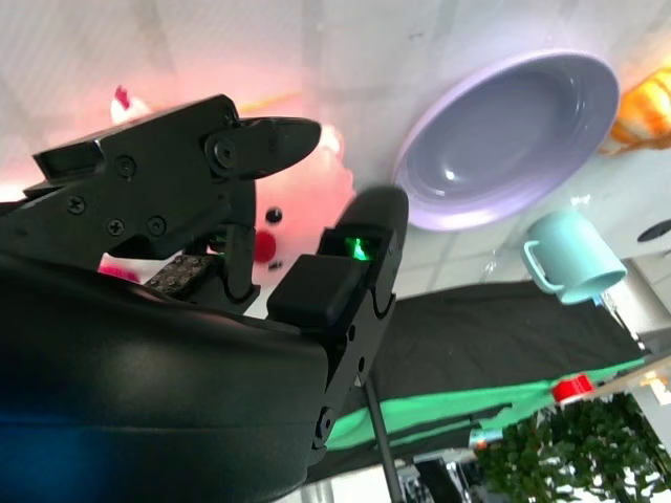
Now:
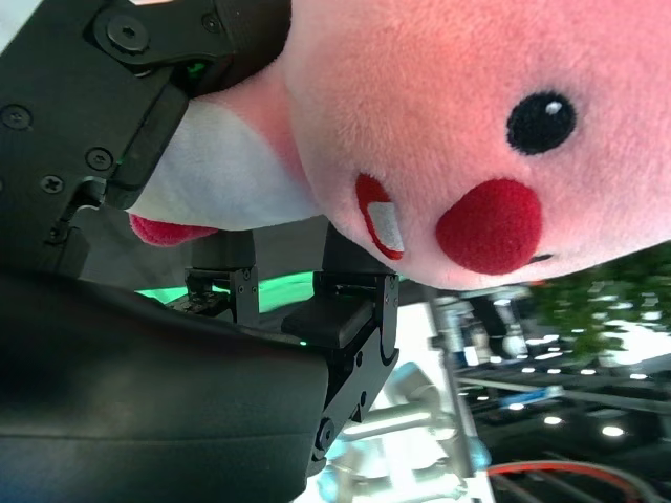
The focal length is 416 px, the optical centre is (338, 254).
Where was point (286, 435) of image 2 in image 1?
on the gripper
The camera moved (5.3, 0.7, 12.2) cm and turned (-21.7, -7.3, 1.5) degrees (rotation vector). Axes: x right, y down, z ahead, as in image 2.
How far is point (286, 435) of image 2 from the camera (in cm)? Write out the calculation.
In image 1: it moves with the camera, so can't triangulate
Depth by eye ≈ 7.5 cm
